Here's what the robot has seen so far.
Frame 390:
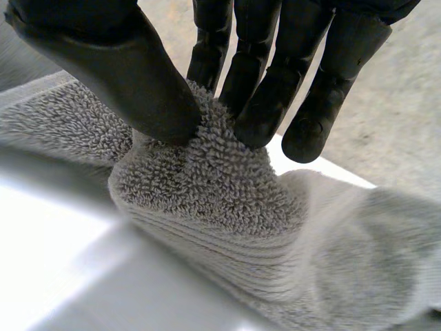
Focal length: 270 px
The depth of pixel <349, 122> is 54.5 cm.
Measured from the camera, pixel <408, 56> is 48.3 cm away.
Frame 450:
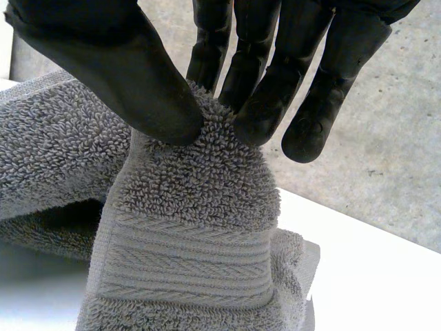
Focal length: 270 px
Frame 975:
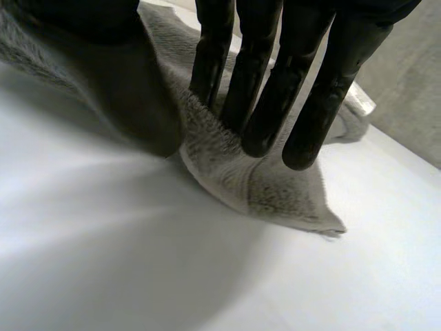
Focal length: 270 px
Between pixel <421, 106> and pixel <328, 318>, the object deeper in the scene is pixel <421, 106>.
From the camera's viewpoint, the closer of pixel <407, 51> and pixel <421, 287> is pixel <421, 287>.
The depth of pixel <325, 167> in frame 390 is 53.8 cm.
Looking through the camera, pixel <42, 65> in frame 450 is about 75.3 cm away.
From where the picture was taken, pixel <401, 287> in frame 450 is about 40.9 cm away.
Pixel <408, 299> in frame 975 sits 15.3 cm from the camera.
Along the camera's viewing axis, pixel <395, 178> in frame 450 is 55.2 cm out.
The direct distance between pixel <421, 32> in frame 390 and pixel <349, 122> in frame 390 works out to 18.6 cm.
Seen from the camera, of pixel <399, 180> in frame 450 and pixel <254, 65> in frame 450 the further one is pixel <399, 180> in frame 450.
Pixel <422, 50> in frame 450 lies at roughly 50.0 cm from the camera.
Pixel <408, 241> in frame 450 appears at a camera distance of 56.7 cm.
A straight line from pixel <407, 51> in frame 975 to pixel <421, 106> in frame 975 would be 10.7 cm long.
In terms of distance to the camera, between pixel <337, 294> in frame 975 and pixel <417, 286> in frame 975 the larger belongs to pixel <417, 286> in frame 975.
